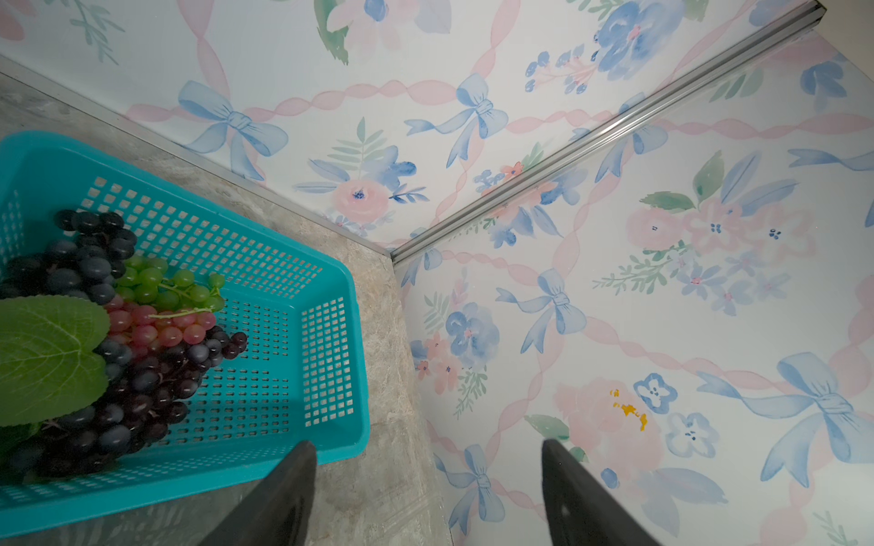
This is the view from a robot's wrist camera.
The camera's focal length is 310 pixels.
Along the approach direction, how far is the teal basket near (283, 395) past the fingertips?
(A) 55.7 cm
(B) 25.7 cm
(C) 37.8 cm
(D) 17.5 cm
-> B
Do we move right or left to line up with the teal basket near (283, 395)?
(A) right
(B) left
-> B
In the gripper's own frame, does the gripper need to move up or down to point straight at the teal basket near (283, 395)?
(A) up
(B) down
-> B
